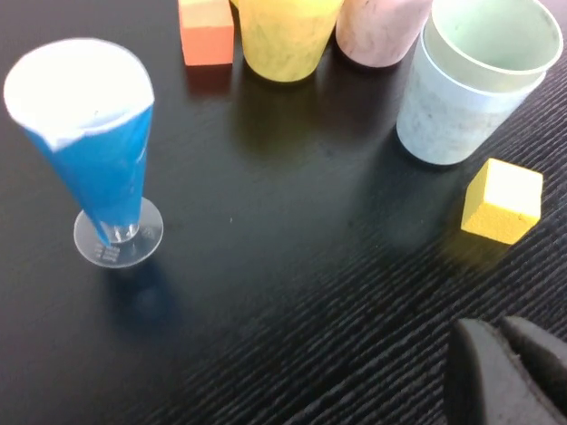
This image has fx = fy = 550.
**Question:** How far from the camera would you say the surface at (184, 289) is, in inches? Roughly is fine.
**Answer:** About 13in from the camera.

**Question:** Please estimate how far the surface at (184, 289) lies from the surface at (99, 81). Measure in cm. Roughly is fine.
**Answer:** The distance is about 14cm.

